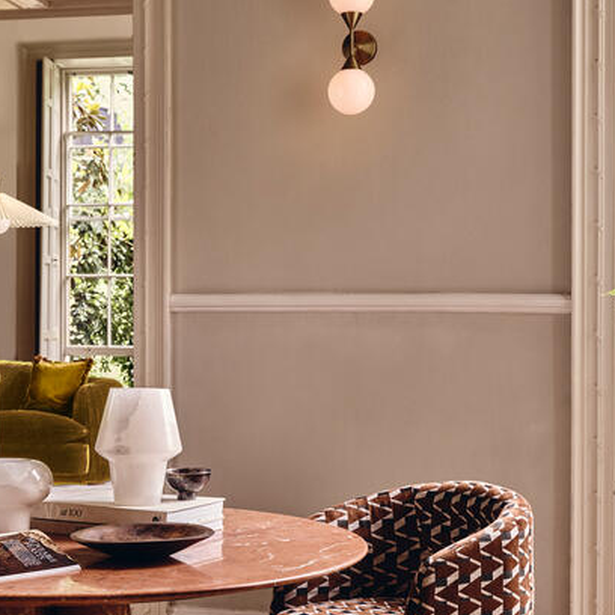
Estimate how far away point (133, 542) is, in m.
2.473
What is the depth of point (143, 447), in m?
2.719
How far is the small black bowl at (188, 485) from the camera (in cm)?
292.7
